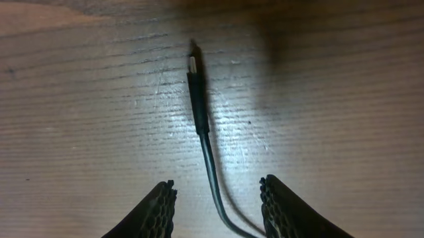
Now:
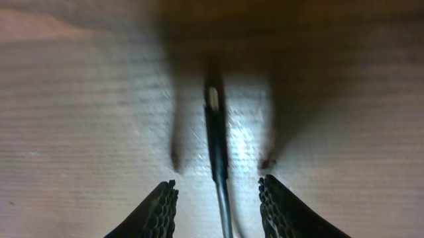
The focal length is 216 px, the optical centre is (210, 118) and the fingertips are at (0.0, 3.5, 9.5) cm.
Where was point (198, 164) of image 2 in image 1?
[187, 129]
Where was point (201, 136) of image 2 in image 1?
[188, 103]
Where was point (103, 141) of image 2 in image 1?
[107, 113]
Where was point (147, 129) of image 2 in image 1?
[143, 99]
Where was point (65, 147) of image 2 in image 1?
[75, 121]
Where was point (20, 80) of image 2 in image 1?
[40, 62]
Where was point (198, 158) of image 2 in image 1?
[187, 123]
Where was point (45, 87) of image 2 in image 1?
[59, 67]
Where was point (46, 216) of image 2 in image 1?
[58, 191]
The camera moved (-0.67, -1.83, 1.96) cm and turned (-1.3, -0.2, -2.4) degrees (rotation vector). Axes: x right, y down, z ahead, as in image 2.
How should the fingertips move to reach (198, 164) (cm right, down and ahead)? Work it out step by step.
Match in image 1: (187, 129)
Lens distortion: small
With the camera's turn undone = (187, 129) rotated by (1.3, 0.2, 2.4) degrees = (187, 123)
Parallax in y = 123 − 164 = -41 px
Pixels from centre = 123 − 118 = 5 px
Depth = (focal length × move down − pixels from centre × move ahead) ÷ parallax = (216 × (-1.83) − 5 × 1.96) ÷ (-41) = (-395.28 − 9.8) ÷ (-41) = -405.08 ÷ (-41) = 9.9 cm
Right of the camera = (x − centre x) × depth ÷ focal length = (198 − 210) × 9.9 ÷ 216 = -0.6 cm
Down from the camera = (y − centre y) × depth ÷ focal length = (164 − 118) × 9.9 ÷ 216 = 2.1 cm
From the fingertips = (right, down, depth) − fingertips = (-0.6, 2.1, 9.9) − (0.0, 3.5, 9.5) = (-0.6, -1.4, 0.4) cm
Would the fingertips close on that exact spot? maybe
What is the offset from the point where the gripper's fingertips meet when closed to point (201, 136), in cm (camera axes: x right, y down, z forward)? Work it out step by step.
Match in image 1: (188, 103)
Lens distortion: small
With the camera's turn undone = (188, 103) rotated by (1.3, 0.2, 2.4) degrees = (189, 97)
Parallax in y = 97 − 136 = -39 px
Pixels from centre = 97 − 118 = -21 px
Depth = (focal length × move down − pixels from centre × move ahead) ÷ parallax = (216 × (-1.83) − (-21) × 1.96) ÷ (-39) = (-395.28 − (-41.16)) ÷ (-39) = -354.12 ÷ (-39) = 9.1 cm
Right of the camera = (x − centre x) × depth ÷ focal length = (201 − 210) × 9.1 ÷ 216 = -0.4 cm
Down from the camera = (y − centre y) × depth ÷ focal length = (136 − 118) × 9.1 ÷ 216 = 0.8 cm
From the fingertips = (right, down, depth) − fingertips = (-0.4, 0.8, 9.1) − (0.0, 3.5, 9.5) = (-0.4, -2.7, -0.4) cm
Would the fingertips close on that exact spot? no
